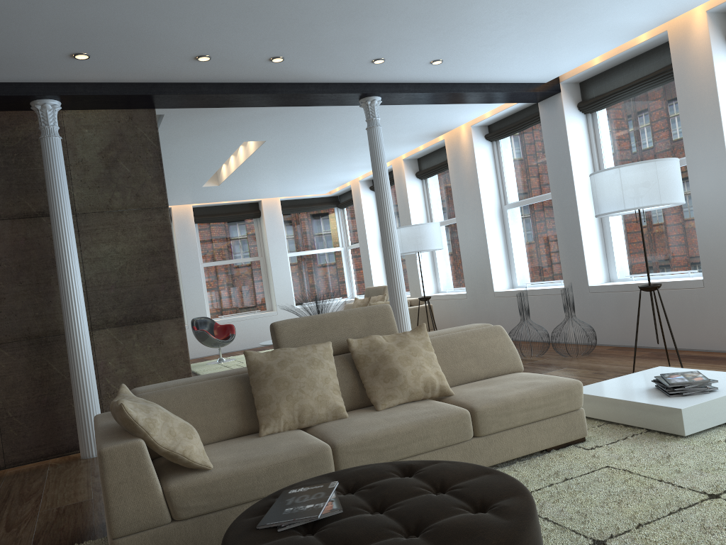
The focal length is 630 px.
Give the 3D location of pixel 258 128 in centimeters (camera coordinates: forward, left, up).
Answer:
(728, 121, 166)

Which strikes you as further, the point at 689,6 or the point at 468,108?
the point at 468,108

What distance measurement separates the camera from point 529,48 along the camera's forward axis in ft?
19.0

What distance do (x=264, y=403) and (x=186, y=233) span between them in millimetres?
9681

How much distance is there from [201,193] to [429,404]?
864cm

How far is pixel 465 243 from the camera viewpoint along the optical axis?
30.3 feet

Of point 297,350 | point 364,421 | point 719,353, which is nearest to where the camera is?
point 364,421

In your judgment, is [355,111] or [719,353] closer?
[719,353]

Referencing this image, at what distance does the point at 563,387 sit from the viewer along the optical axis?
355cm

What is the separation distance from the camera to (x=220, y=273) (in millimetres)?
12946

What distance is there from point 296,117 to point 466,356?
4.05 metres

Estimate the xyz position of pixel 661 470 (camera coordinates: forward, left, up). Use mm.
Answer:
(2999, -1422, -945)

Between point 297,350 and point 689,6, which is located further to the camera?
point 689,6

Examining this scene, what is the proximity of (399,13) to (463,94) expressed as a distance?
2.19 metres

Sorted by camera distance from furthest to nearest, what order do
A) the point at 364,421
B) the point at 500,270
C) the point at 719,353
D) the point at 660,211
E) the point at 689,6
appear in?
the point at 500,270 > the point at 660,211 > the point at 719,353 > the point at 689,6 > the point at 364,421

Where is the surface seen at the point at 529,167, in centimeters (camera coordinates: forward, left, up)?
(830, -221, 138)

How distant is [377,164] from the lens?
6.28 meters

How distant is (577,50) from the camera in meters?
6.04

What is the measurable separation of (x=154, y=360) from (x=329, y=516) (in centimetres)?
388

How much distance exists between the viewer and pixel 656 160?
16.1ft

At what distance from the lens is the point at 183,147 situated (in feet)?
25.2

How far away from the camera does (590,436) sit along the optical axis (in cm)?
367

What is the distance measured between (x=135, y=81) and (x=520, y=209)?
5.27 metres
